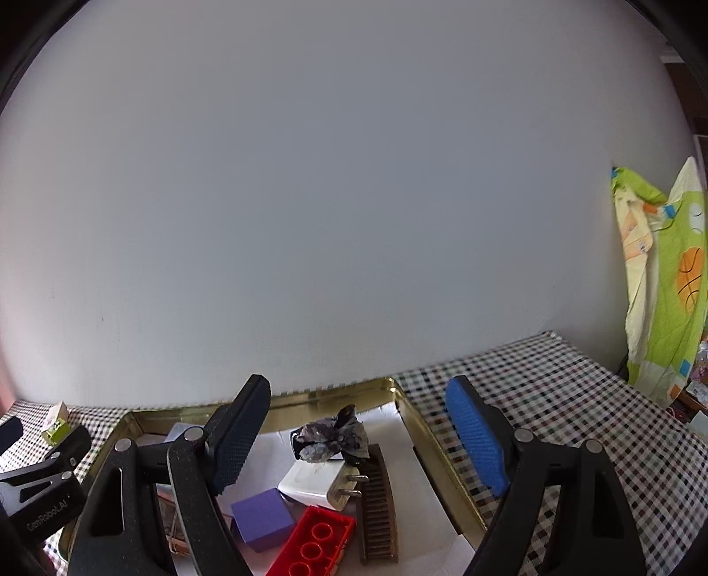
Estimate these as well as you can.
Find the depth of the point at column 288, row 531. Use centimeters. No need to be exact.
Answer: 12 cm.
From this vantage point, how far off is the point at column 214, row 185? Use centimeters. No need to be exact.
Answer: 23 cm.
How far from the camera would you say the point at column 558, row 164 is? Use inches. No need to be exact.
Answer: 11 in.
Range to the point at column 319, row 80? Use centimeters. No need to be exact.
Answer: 21 cm.
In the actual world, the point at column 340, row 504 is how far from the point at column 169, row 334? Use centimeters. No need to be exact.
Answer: 26 cm.
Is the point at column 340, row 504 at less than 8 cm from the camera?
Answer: No.
